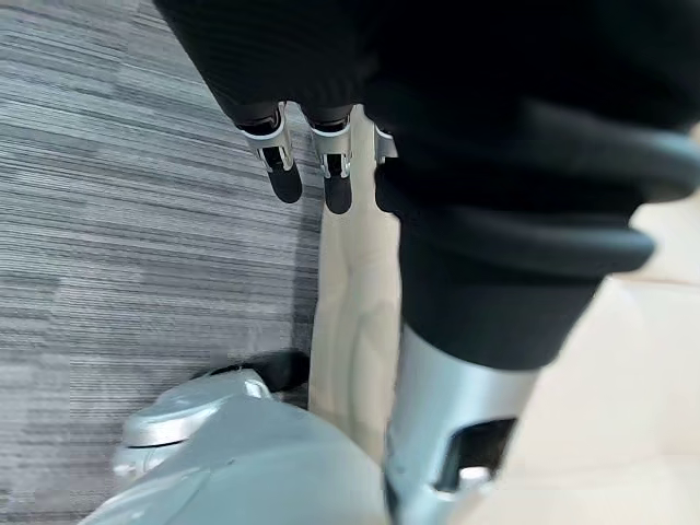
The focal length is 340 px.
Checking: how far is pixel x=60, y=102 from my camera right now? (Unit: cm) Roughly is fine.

59

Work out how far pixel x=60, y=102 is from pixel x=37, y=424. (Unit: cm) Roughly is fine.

53

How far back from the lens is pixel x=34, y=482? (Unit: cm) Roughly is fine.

46

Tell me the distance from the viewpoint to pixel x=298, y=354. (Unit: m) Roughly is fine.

0.62

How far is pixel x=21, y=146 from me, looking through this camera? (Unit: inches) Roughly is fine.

22

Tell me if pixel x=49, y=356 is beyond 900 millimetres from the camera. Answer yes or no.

no

